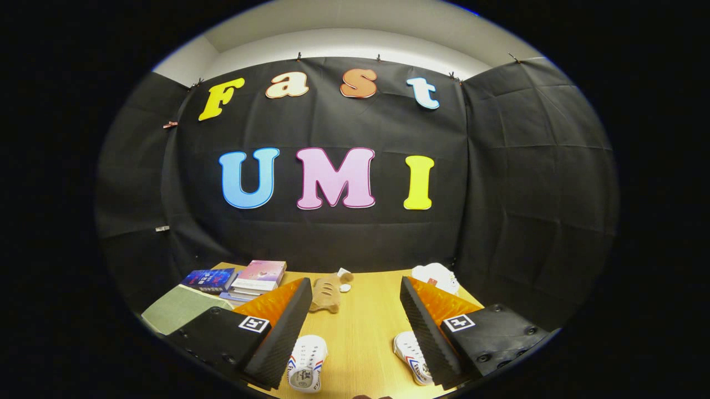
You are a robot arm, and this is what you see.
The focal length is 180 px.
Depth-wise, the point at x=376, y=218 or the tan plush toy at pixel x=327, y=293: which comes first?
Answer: Looks like the tan plush toy at pixel x=327, y=293.
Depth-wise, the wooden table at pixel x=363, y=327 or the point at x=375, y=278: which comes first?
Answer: Looks like the wooden table at pixel x=363, y=327.
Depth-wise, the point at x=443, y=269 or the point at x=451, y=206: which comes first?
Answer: Looks like the point at x=443, y=269.
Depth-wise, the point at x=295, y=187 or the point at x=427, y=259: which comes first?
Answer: Looks like the point at x=295, y=187.
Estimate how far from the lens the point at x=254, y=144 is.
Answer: 73.5cm.
